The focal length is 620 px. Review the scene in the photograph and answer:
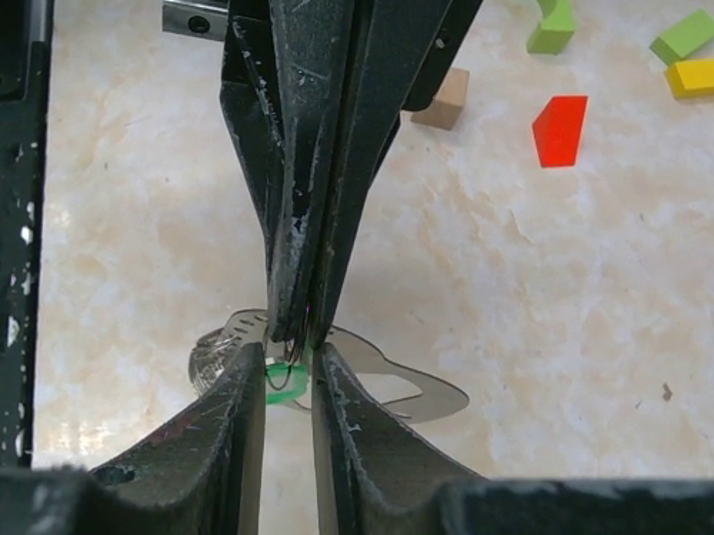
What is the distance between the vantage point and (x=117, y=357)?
35.2 cm

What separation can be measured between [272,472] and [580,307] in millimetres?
221

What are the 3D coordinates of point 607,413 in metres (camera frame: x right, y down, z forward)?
(0.152, 0.089, 0.389)

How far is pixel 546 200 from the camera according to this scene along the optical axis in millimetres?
434

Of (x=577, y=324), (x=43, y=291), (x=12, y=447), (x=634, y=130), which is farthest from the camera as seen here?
(x=634, y=130)

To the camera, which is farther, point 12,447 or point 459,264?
point 459,264

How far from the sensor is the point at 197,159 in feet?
1.324

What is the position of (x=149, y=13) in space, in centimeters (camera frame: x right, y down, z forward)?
(-15.1, -18.4, 43.6)

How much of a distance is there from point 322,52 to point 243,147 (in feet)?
0.156

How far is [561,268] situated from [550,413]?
95mm

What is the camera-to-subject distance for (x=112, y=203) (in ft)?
1.260

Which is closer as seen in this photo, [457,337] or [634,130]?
[457,337]

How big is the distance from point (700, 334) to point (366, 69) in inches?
14.93

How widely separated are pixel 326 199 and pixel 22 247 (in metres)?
0.311

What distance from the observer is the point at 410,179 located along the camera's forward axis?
0.423m

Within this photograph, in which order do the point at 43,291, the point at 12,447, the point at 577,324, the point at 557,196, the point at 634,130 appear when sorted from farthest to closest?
1. the point at 634,130
2. the point at 557,196
3. the point at 577,324
4. the point at 43,291
5. the point at 12,447

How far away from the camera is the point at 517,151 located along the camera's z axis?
1.454 ft

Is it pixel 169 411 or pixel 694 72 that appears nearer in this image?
pixel 169 411

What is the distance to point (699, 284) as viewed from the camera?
43.0cm

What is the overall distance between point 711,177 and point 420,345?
25.4cm

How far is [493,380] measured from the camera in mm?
384

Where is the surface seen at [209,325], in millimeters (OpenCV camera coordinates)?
(-90, 35, 368)

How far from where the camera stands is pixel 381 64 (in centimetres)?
12.0
